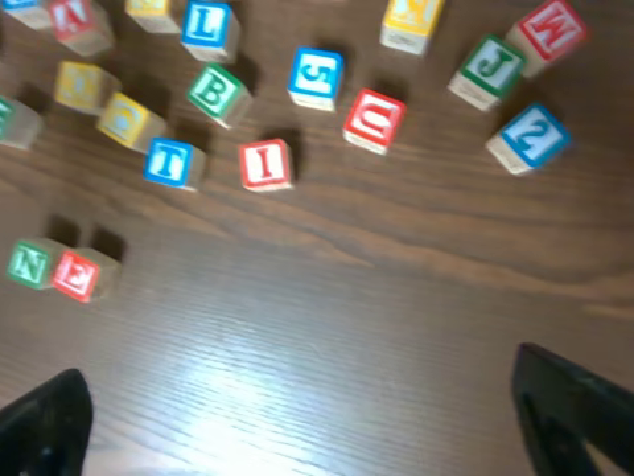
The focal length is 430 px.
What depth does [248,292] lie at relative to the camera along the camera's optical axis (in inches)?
12.37

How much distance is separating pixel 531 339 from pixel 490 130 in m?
0.143

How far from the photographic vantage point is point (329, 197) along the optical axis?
30.8 centimetres

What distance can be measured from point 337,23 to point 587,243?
0.227m

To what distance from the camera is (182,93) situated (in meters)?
0.316

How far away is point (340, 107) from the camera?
306 mm

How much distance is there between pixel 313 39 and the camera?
0.307 metres

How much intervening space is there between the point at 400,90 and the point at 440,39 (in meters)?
0.044

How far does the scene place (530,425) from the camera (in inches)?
3.62

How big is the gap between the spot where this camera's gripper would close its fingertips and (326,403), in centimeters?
23.2

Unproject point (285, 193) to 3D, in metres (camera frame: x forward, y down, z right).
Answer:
(0.311, -0.032, -0.023)

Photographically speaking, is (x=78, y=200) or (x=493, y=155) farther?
(x=78, y=200)

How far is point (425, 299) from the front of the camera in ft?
0.994

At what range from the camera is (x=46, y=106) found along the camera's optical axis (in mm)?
327

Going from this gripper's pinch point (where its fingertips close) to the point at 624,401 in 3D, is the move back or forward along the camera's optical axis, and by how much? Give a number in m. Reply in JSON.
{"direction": "back", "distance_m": 0.025}

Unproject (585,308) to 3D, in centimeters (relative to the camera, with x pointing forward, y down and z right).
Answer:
(29.5, 4.7, 17.7)

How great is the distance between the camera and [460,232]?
30.1 centimetres

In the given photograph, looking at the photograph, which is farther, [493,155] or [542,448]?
[493,155]

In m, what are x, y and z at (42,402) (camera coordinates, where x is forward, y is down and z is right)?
(0.076, 0.031, -0.051)

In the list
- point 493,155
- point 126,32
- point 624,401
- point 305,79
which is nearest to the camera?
point 624,401

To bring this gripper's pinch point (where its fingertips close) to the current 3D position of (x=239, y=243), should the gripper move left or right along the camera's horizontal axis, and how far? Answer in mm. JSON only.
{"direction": "left", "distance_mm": 50}

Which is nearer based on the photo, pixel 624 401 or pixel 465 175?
pixel 624 401

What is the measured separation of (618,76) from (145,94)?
1.079 ft

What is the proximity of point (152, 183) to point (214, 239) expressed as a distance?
0.216 ft

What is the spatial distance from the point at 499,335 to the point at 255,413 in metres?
0.181

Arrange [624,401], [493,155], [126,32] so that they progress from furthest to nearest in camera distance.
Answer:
1. [126,32]
2. [493,155]
3. [624,401]

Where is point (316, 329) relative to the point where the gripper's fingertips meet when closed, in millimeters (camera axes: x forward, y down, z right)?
(215, 32, 6)
